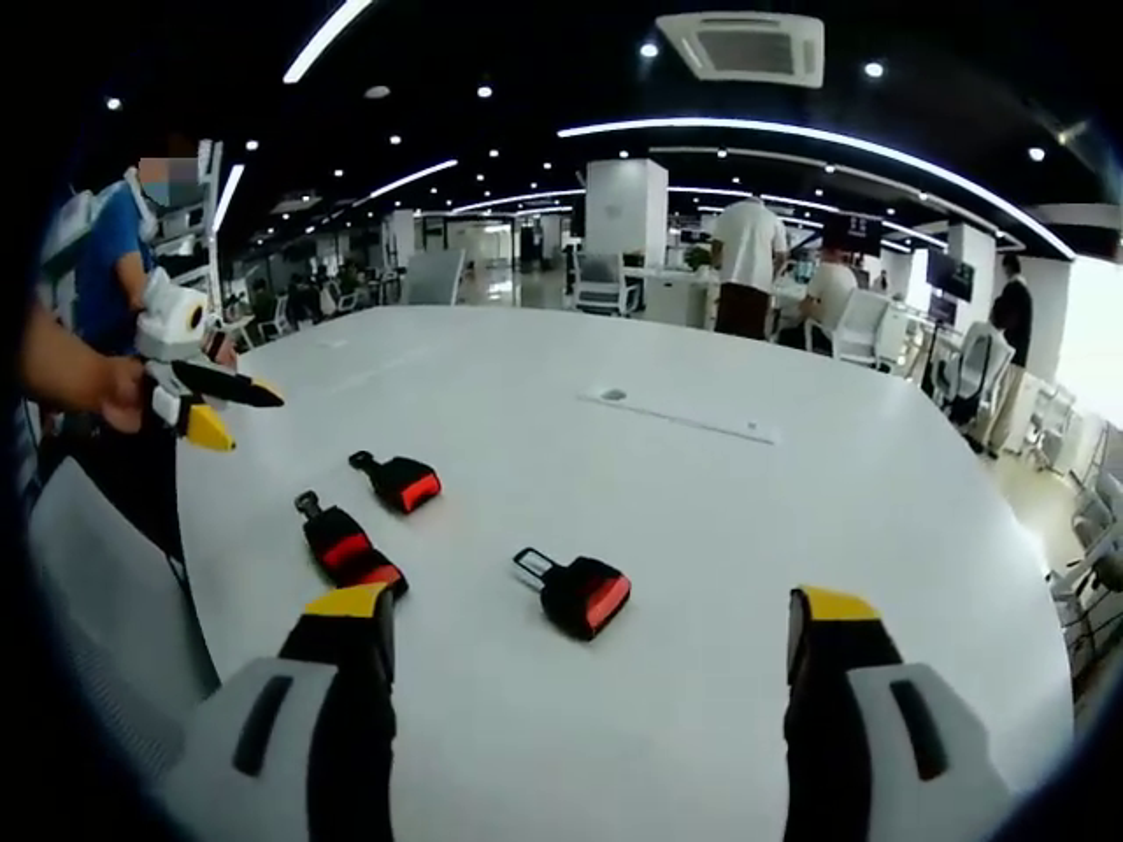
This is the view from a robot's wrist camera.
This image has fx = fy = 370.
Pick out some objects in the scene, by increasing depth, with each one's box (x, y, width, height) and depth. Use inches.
- black red seatbelt buckle: [514, 547, 118, 93], 8.7 in
- black red seatbelt buckle: [295, 491, 114, 107], 9.6 in
- black red seatbelt buckle: [349, 451, 93, 63], 12.6 in
- white office chair: [402, 249, 63, 56], 62.2 in
- white office chair: [805, 289, 86, 78], 71.8 in
- computer monitor: [823, 214, 60, 42], 79.3 in
- white office chair: [574, 253, 65, 65], 117.2 in
- white office chair: [258, 293, 35, 49], 127.2 in
- white office chair: [328, 281, 30, 33], 182.5 in

